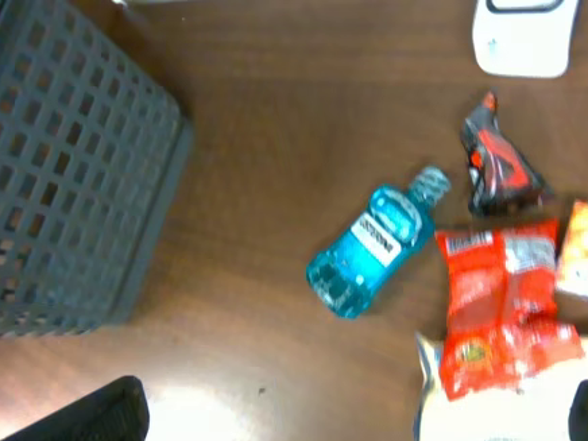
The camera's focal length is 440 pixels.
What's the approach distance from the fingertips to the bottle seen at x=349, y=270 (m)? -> The bottle seen at x=349, y=270: 0.318 metres.
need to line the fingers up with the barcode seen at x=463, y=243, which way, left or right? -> Right for the barcode seen at x=463, y=243.
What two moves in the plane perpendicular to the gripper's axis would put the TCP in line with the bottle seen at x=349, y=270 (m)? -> Aligning the claw with the bottle seen at x=349, y=270 in the tool frame takes 0.009 metres to the left and 0.139 metres down.
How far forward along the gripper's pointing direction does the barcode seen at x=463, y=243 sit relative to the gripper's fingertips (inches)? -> Approximately 11.7 inches.
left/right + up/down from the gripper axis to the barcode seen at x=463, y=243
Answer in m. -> Move 0.097 metres to the right and 0.099 metres down.
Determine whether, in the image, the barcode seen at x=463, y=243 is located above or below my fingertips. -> In the image, the barcode seen at x=463, y=243 is above the fingertips.
